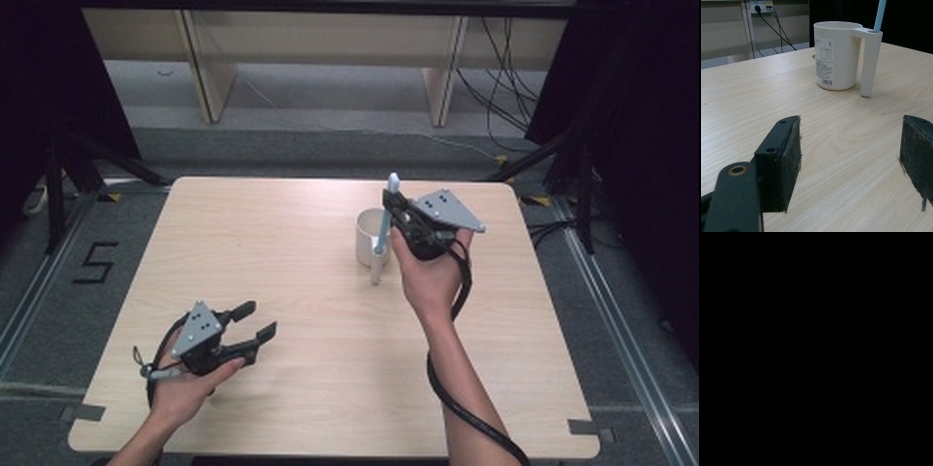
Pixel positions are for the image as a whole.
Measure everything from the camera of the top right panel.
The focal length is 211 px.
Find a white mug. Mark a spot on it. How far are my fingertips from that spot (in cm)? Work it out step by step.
Where the fingertips would meet: pixel (852, 130), depth ≈ 11.4 cm
White mug: pixel (835, 50), depth ≈ 30.6 cm
Forward = object depth - fingertip depth = 30.6 - 11.4 = 19.2 cm
Right of the fingertips ≈ -0.7 cm
Down from the fingertips ≈ -10.3 cm
Straight-line distance = √(forward² + right² + down²) = √(19.2² + (-0.7)² + (-10.3)²) = 21.8 cm
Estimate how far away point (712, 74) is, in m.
0.389
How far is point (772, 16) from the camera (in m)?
1.561
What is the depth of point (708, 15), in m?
1.295
